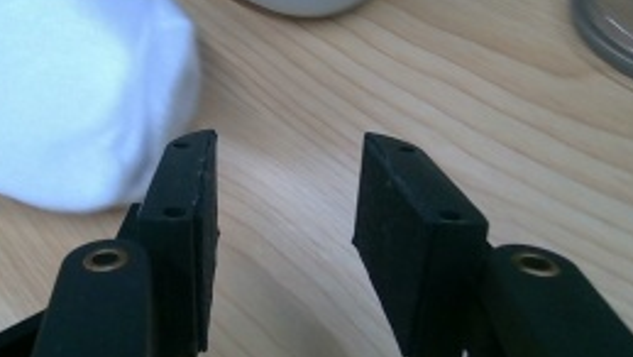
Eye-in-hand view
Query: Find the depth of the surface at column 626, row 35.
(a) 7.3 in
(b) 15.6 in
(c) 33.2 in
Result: (a)
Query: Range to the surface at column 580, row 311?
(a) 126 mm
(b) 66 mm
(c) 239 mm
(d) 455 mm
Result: (b)
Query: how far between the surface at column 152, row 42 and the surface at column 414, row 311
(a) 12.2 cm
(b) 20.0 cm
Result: (a)
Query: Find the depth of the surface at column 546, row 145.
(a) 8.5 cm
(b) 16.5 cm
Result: (b)
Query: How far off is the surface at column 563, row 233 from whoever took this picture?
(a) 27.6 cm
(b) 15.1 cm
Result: (b)
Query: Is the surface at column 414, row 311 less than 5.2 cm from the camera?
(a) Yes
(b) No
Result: (b)
